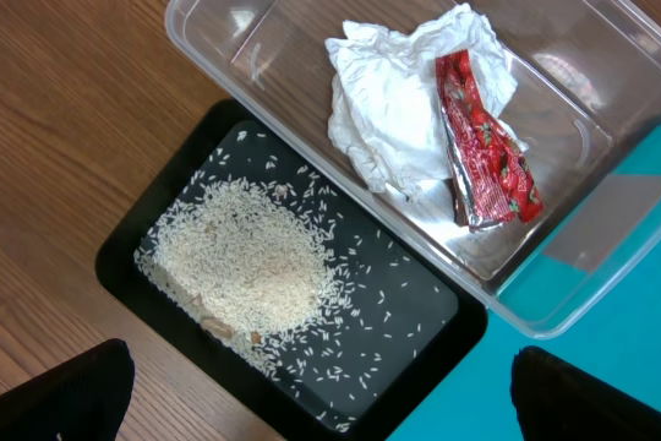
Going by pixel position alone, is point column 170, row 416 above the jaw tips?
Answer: Nope
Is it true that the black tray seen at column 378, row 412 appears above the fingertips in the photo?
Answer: Nope
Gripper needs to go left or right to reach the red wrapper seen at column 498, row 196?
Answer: right
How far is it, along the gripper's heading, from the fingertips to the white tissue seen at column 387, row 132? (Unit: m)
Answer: 0.232
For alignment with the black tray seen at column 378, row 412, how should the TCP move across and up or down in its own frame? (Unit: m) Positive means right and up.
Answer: 0.048, -0.230
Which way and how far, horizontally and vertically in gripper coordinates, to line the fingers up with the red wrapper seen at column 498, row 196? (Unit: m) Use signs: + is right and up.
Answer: 0.128, -0.039
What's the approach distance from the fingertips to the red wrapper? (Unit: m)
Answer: 0.199
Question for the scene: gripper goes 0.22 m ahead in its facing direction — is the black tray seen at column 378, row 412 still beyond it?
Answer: Nope
